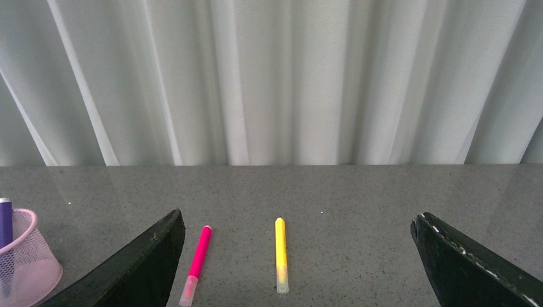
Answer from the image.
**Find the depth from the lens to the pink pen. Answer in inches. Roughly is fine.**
14 inches

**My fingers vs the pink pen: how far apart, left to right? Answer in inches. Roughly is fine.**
5 inches to the left

